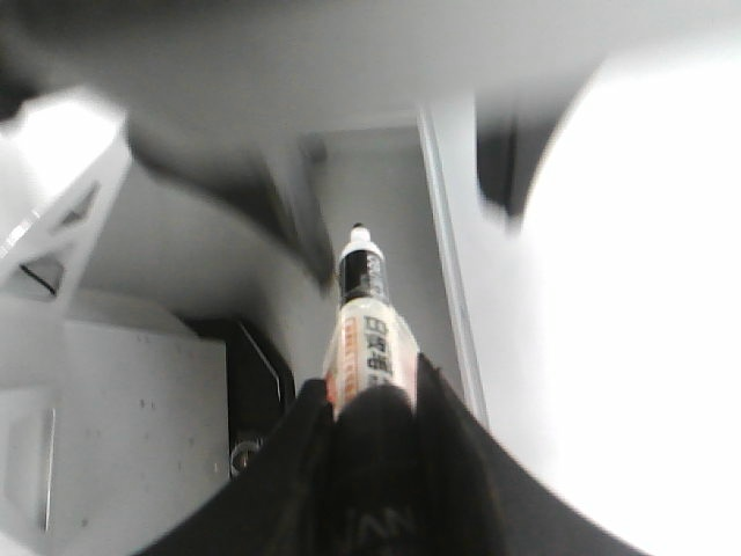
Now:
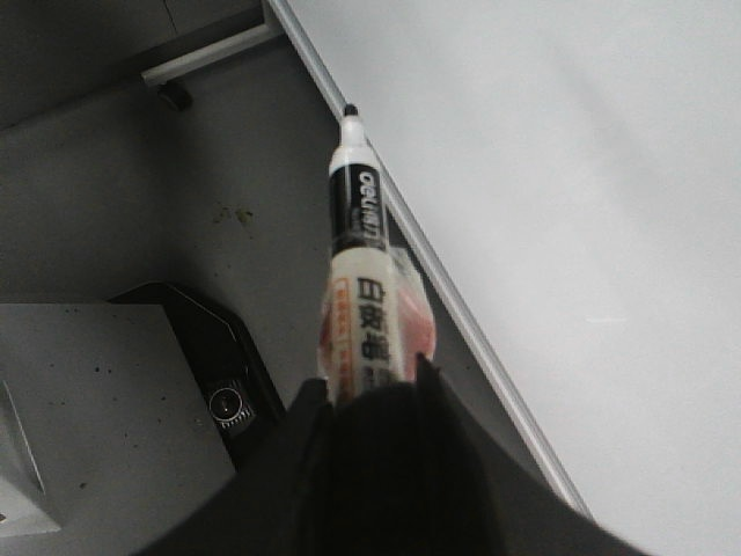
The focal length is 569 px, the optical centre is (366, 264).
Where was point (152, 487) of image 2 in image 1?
[146, 536]
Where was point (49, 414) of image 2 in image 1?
[82, 442]
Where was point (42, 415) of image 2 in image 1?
[75, 443]
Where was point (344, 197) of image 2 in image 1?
moved
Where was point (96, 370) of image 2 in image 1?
[141, 403]
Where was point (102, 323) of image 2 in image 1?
[164, 356]
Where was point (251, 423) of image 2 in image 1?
hidden
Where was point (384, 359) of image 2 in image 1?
moved
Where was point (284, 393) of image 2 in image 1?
hidden
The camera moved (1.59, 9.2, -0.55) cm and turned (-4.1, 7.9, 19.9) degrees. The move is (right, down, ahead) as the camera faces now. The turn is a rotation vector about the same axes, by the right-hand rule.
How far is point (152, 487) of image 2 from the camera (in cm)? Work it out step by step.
Same point in image 1: (146, 536)
Lens distortion: small
Without the rotation = (146, 536) rotated by (4.1, -7.9, -19.9) degrees = (166, 573)
Disparity in y = 573 - 487 = 86 px
Pixels from centre = 573 - 264 = 309 px
Depth = (focal length × move down - pixels from centre × move ahead) / disparity = (569 × 9.2 - 309 × (-0.55)) / 86 = (5234.8 - (-169.95)) / 86 = 5404.75 / 86 = 62.8 cm
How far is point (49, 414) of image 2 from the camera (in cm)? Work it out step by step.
Same point in image 1: (82, 442)
Lens distortion: small
Without the rotation = (82, 442) rotated by (4.1, -7.9, -19.9) degrees = (64, 513)
Disparity in y = 513 - 414 = 99 px
Pixels from centre = 513 - 264 = 249 px
Depth = (focal length × move down - pixels from centre × move ahead) / disparity = (569 × 9.2 - 249 × (-0.55)) / 99 = (5234.8 - (-136.95)) / 99 = 5371.75 / 99 = 54.3 cm
